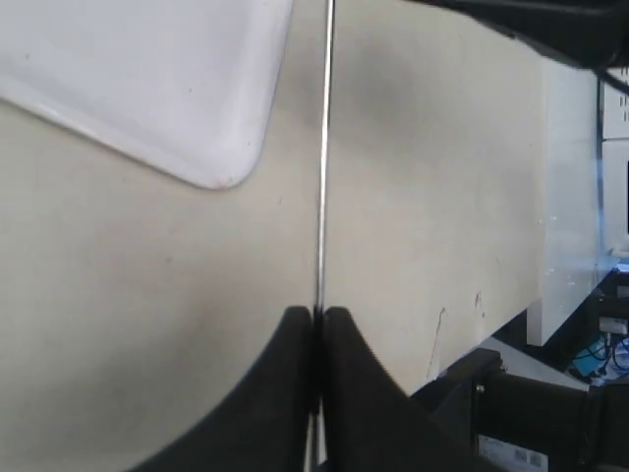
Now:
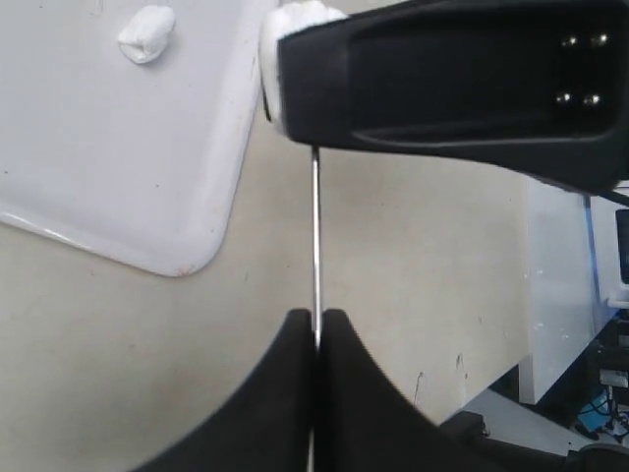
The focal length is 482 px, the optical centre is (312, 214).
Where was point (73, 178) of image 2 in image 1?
[102, 68]
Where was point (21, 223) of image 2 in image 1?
[49, 113]
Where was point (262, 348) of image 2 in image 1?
[297, 273]
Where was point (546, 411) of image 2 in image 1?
[545, 356]
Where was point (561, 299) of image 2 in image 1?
[570, 247]
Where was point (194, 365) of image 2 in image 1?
[230, 285]
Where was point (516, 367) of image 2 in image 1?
[525, 311]
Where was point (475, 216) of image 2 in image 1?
[498, 156]
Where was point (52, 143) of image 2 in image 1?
[79, 24]
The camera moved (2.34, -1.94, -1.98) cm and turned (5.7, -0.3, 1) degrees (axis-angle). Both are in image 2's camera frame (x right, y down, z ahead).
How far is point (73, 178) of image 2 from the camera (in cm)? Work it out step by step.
Same point in image 1: (102, 68)
Lens distortion: small
Without the rotation = (102, 68) rotated by (-5.7, 0.3, -1) degrees = (108, 123)
Disparity in y = 123 - 178 = -55 px
Pixels from centre = 123 - 214 = -91 px
Depth = (focal length * move down - pixels from centre * move ahead) / disparity = (482 * (-1.94) - (-91) * (-1.98)) / (-55) = (-935.08 - 180.18) / (-55) = -1115.26 / (-55) = 20.3 cm
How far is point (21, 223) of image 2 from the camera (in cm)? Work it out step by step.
Same point in image 1: (49, 113)
Lens distortion: small
Without the rotation = (49, 113) rotated by (-5.7, 0.3, -1) degrees = (55, 167)
Disparity in y = 167 - 223 = -56 px
Pixels from centre = 167 - 214 = -47 px
Depth = (focal length * move down - pixels from centre * move ahead) / disparity = (482 * (-1.94) - (-47) * (-1.98)) / (-56) = (-935.08 - 93.06) / (-56) = -1028.14 / (-56) = 18.4 cm
